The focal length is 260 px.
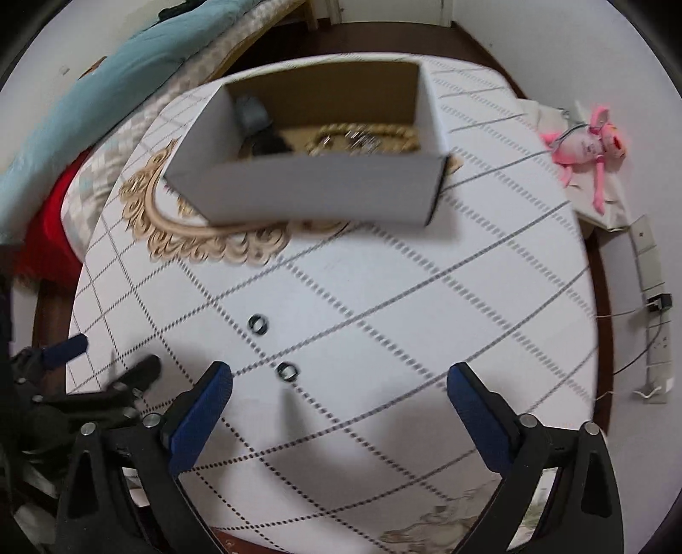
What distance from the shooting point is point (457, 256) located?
0.543 ft

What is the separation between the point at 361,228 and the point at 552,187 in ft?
0.62

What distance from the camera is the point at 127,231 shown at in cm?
22.3

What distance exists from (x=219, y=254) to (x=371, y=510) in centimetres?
21.7

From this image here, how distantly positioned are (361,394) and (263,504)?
11.1cm

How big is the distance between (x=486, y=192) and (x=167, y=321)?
0.28 meters

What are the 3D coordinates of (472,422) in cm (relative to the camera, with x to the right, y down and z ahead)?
(5.0, 5.0, 8.1)

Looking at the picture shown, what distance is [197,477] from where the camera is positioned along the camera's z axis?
5.60 inches

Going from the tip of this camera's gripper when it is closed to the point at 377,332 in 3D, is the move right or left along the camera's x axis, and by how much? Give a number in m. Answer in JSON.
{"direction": "right", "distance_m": 0.022}

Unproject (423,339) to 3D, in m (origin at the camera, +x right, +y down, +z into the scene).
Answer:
(0.051, 0.030, 0.154)

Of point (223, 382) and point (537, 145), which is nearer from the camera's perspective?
point (223, 382)

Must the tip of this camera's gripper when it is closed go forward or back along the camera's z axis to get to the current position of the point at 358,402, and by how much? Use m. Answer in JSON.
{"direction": "forward", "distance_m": 0.019}

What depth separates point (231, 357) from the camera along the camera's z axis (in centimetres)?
16.7

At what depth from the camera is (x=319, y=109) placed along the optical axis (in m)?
0.20

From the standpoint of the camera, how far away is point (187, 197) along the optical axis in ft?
0.52

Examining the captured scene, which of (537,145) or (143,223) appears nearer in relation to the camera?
(537,145)

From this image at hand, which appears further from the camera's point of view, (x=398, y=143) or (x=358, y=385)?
(x=398, y=143)

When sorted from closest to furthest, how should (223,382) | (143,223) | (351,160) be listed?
(223,382)
(351,160)
(143,223)

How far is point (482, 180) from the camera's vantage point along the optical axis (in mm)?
180

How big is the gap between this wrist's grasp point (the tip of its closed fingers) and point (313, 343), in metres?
0.04

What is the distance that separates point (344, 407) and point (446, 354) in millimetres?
70

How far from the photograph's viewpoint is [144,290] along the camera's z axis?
0.639 ft

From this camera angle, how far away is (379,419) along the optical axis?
5.65 inches

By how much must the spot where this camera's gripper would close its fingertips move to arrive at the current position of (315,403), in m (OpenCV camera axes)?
(-0.016, 0.034, 0.022)

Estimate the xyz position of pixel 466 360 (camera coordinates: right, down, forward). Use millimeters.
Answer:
(79, 44, 146)

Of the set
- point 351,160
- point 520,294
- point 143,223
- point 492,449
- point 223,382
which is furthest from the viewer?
point 143,223

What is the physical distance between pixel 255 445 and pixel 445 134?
21.8cm
